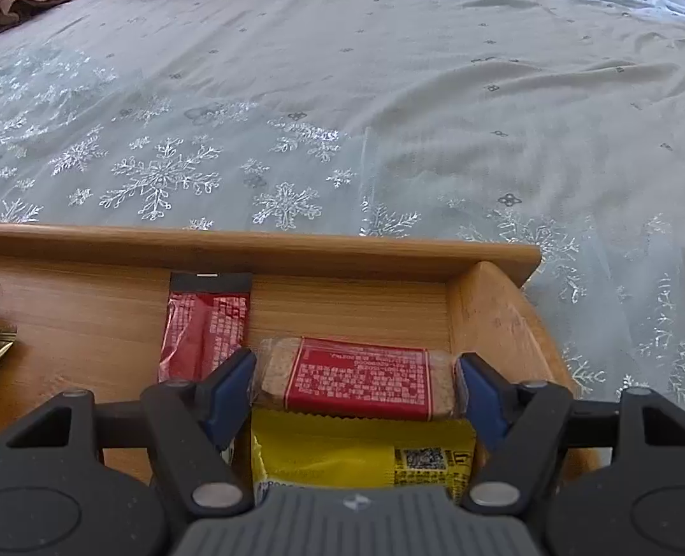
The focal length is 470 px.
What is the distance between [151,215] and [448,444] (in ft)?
0.680

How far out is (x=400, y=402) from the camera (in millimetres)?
144

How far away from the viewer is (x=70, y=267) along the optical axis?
0.219 m

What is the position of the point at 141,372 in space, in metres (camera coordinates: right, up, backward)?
(-0.082, -0.039, -0.179)

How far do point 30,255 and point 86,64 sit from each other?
1.246 feet

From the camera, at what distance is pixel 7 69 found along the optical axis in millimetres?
498

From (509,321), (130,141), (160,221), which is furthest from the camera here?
(130,141)

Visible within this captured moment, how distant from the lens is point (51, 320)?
19.6 centimetres

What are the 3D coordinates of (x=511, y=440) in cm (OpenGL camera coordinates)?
(2.8, -2.7, -7.2)

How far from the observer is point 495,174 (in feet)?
0.925

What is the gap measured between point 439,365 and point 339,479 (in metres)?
0.050

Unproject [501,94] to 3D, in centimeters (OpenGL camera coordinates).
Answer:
(13.5, 15.5, -36.7)

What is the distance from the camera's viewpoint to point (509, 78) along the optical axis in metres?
0.392

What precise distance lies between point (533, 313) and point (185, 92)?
34.9 cm

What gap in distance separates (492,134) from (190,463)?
31.1 cm

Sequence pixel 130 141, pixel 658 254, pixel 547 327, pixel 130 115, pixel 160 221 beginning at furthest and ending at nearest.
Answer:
pixel 130 115, pixel 130 141, pixel 160 221, pixel 658 254, pixel 547 327

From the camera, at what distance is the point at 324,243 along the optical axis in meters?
0.207

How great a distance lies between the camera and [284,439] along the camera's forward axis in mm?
145

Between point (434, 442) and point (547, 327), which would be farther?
point (547, 327)

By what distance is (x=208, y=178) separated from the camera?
28.4 cm

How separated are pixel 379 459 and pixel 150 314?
120 mm

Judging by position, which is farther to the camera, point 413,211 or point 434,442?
point 413,211

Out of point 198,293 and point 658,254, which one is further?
point 658,254
